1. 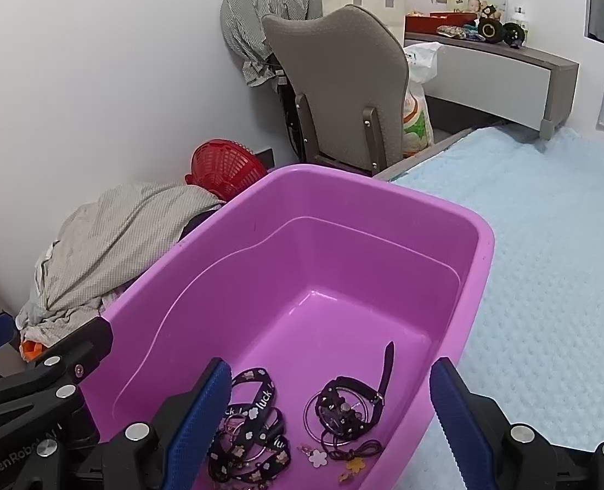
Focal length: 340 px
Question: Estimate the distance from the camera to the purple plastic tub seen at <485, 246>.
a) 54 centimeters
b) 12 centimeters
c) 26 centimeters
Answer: c) 26 centimeters

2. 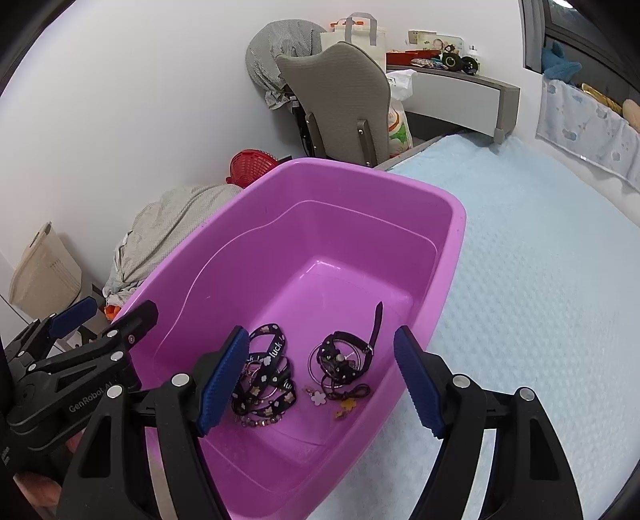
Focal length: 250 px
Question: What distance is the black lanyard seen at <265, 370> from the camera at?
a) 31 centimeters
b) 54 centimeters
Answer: a) 31 centimeters

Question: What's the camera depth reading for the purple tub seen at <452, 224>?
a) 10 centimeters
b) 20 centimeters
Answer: b) 20 centimeters

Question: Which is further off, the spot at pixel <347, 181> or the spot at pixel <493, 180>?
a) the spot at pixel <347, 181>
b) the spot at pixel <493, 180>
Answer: b) the spot at pixel <493, 180>

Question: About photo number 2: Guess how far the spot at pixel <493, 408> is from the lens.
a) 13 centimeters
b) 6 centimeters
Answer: b) 6 centimeters

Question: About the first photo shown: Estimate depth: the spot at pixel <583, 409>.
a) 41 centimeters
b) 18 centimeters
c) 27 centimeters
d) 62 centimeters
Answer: c) 27 centimeters

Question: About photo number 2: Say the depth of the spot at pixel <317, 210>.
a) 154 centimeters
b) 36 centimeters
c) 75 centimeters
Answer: b) 36 centimeters

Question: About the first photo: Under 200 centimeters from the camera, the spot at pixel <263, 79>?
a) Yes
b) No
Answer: a) Yes

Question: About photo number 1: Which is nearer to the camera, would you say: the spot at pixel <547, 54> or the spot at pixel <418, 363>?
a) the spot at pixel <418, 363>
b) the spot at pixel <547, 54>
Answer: a) the spot at pixel <418, 363>

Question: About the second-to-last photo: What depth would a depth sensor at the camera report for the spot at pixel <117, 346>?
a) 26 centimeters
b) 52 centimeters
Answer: a) 26 centimeters

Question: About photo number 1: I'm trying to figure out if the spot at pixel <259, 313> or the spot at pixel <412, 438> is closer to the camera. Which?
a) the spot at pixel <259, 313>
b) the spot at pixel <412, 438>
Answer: b) the spot at pixel <412, 438>

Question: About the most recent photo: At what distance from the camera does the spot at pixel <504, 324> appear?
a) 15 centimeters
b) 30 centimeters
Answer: b) 30 centimeters

